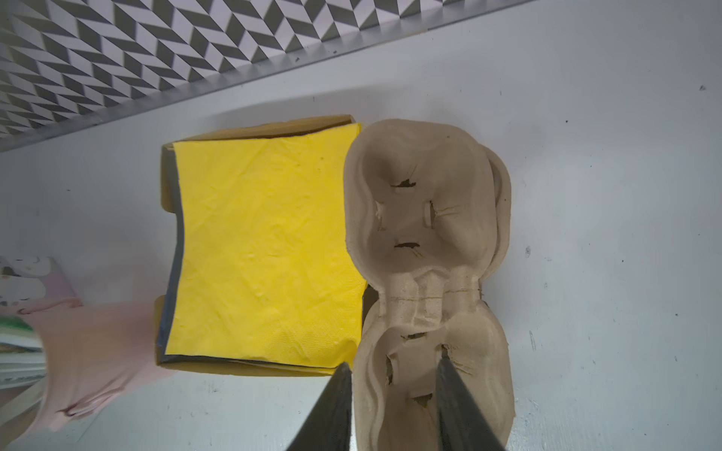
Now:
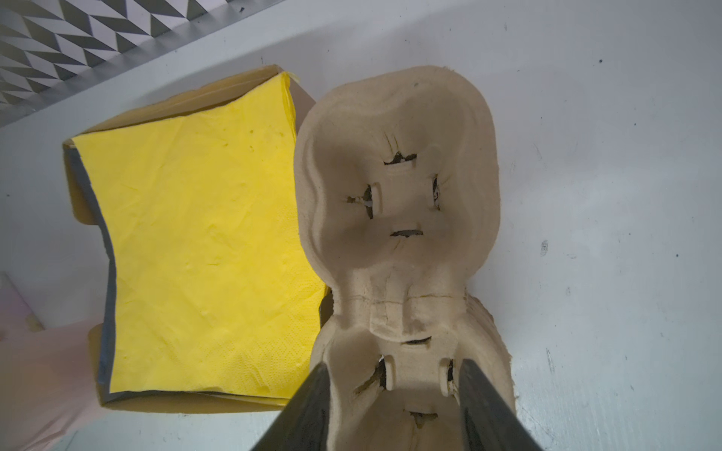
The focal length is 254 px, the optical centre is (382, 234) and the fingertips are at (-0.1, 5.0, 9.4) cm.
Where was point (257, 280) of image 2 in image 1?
[308, 272]
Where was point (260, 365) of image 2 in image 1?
[302, 341]
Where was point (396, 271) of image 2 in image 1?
[435, 273]
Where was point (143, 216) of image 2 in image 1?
[217, 211]
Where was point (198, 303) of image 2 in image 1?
[254, 286]
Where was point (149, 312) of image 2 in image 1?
[208, 289]
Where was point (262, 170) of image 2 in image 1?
[326, 187]
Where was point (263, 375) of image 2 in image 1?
[305, 349]
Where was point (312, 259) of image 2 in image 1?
[357, 261]
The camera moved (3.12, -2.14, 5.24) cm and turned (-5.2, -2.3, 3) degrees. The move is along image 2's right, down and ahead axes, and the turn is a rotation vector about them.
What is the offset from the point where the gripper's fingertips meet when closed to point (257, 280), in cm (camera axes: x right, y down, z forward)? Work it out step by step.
In image 1: (308, 272)
Lens distortion: small
Without the rotation = (308, 272) rotated by (5.2, 2.3, -3) degrees = (321, 252)
Shift in x = 321 − 257 = 64 px
Pixels from centre = 321 − 382 = -61 px
Depth = (focal length × move right − pixels from centre × move ahead) / shift = (254 × 3.12 − (-61) × 5.24) / 64 = (792.48 − (-319.64)) / 64 = 1112.12 / 64 = 17.4 cm
Right of the camera ≈ -8.6 cm
Down from the camera ≈ 3.0 cm
Offset = (right, down, depth) − fingertips = (-8.6, 3.0, 17.4) − (-0.1, 5.0, 9.4) = (-8.5, -2.0, 8.0) cm
If I closed now, would that point be between the fingertips? no
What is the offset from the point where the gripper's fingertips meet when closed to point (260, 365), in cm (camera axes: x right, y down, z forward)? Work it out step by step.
In image 1: (302, 341)
Lens distortion: small
Without the rotation = (302, 341) rotated by (5.2, 2.3, -3) degrees = (320, 317)
Shift in x = 320 − 260 = 60 px
Pixels from centre = 320 − 382 = -62 px
Depth = (focal length × move right − pixels from centre × move ahead) / shift = (254 × 3.12 − (-62) × 5.24) / 60 = (792.48 − (-324.88)) / 60 = 1117.36 / 60 = 18.6 cm
Right of the camera ≈ -9.1 cm
Down from the camera ≈ 9.1 cm
Offset = (right, down, depth) − fingertips = (-9.1, 9.1, 18.6) − (-0.1, 5.0, 9.4) = (-9.0, 4.1, 9.2) cm
If I closed now, would that point be between the fingertips? no
